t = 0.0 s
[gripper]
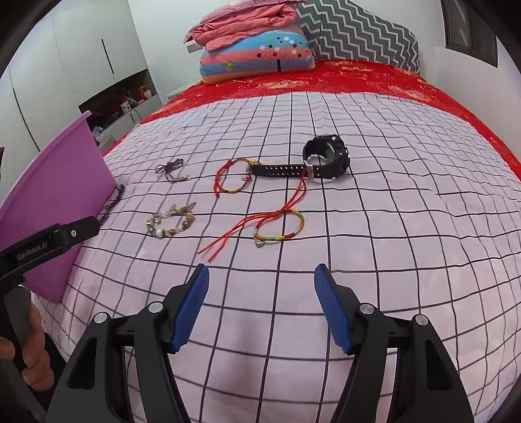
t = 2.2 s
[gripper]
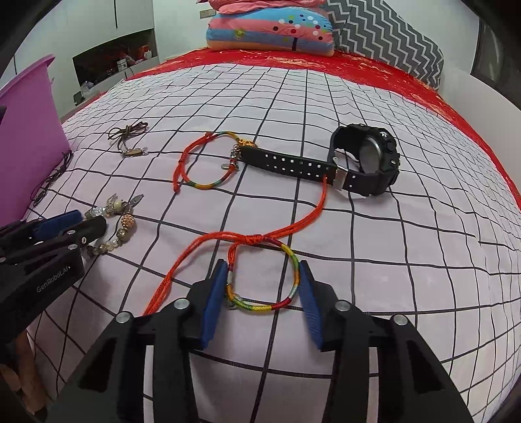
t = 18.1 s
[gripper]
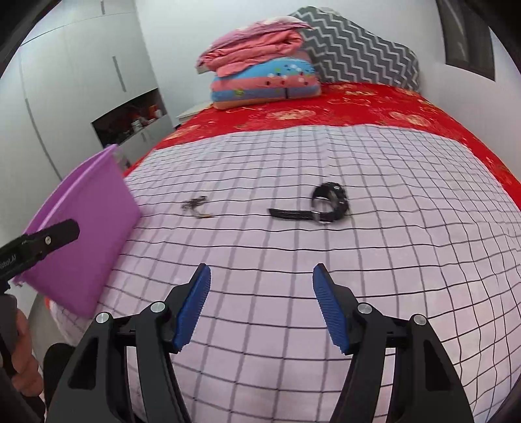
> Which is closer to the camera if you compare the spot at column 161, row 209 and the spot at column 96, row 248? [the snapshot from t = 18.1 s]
the spot at column 96, row 248
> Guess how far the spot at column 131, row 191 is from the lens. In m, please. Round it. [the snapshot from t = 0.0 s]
0.32m
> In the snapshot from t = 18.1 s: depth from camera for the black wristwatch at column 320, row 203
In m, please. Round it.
0.35m
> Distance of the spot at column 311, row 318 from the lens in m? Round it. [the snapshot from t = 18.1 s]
0.21m
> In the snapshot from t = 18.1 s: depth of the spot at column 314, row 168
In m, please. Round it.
0.44m
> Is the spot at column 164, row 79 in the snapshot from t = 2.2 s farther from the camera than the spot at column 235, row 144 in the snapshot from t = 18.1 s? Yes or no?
no
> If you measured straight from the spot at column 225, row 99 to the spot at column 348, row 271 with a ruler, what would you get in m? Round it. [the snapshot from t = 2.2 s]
0.28m
